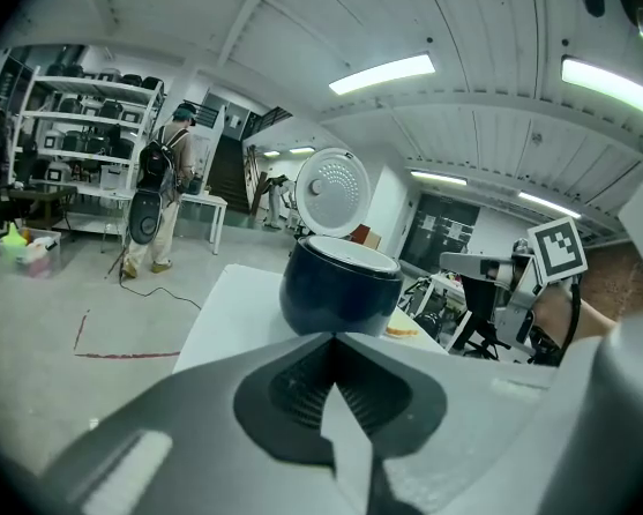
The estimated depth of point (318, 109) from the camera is 106.1 inches.
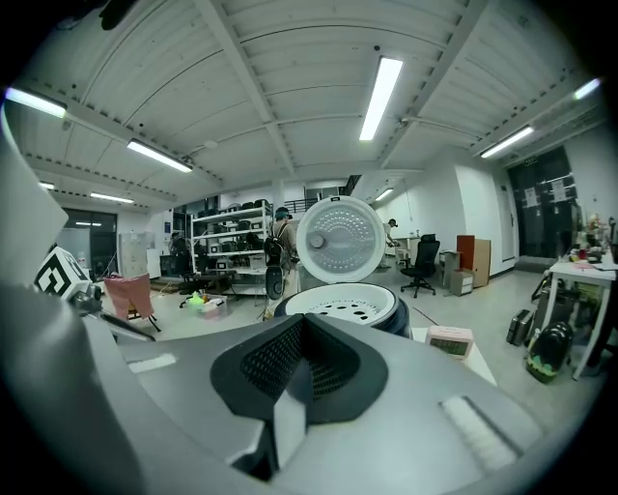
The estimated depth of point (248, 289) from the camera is 116.2 inches.
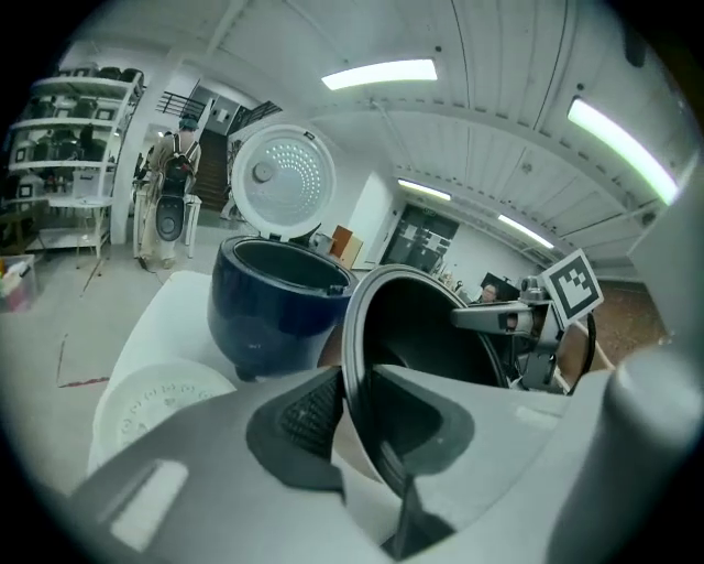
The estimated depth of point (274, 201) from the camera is 13.7 inches.
